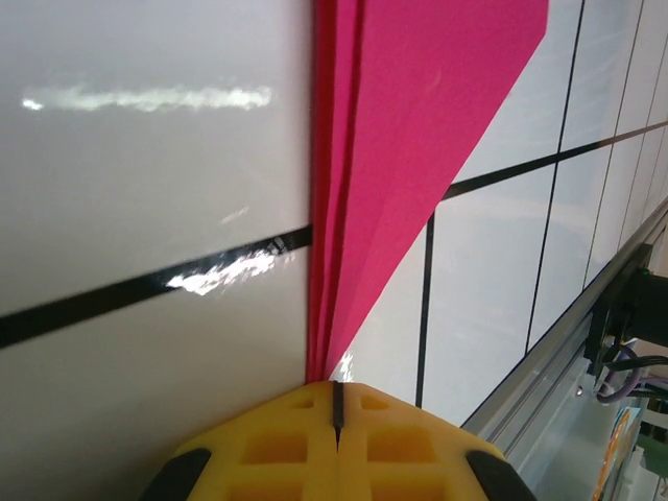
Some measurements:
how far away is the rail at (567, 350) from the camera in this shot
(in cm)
28.4 cm.
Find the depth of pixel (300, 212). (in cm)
Depth: 7.6 cm.
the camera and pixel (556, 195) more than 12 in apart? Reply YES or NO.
NO
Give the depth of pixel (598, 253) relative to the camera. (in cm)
Its depth is about 28.8 cm.
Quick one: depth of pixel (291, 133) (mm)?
Roughly 71 mm.
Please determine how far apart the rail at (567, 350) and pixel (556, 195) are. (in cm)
Somewhere around 14.8 cm.
